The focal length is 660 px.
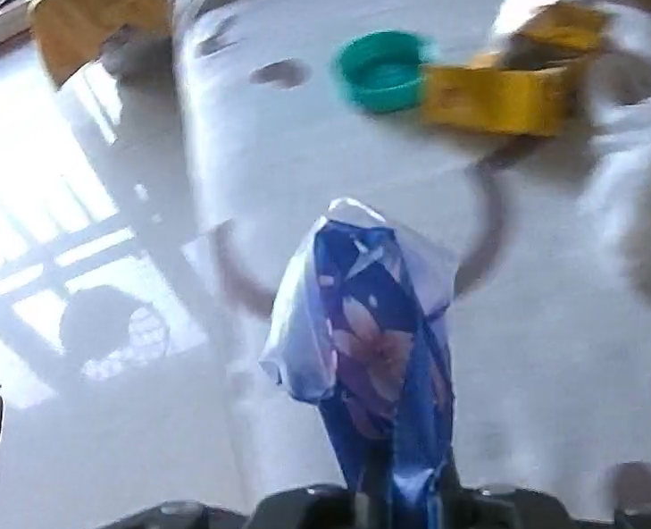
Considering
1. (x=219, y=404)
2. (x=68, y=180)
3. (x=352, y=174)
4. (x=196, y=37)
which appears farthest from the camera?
(x=68, y=180)

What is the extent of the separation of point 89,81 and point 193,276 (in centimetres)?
74.8

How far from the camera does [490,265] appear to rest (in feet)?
0.80

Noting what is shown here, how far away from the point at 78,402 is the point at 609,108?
2.910ft

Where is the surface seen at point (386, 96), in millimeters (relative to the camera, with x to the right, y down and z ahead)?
(27, -78, 301)

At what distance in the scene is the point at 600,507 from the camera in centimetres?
18.1

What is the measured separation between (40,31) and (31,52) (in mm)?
557

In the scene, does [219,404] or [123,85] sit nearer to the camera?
[219,404]

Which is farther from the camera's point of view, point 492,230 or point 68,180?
point 68,180

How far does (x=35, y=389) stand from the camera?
972mm

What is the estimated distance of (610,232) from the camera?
23.0cm

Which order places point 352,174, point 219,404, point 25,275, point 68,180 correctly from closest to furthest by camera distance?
point 352,174 → point 219,404 → point 25,275 → point 68,180

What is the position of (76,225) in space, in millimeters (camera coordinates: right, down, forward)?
(-466, -75, 1178)

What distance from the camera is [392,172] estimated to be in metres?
0.28

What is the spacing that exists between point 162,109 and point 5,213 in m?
0.39

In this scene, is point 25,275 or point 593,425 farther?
point 25,275

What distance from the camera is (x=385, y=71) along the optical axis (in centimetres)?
32.3

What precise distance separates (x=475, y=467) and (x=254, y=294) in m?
0.11

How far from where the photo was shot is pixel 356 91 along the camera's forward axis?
30.5cm

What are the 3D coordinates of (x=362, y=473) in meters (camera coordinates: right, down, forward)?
(0.006, 0.038, 0.116)

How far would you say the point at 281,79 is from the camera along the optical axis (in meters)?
0.34

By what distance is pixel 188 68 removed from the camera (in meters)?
0.38

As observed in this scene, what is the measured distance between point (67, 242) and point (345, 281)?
1147 mm
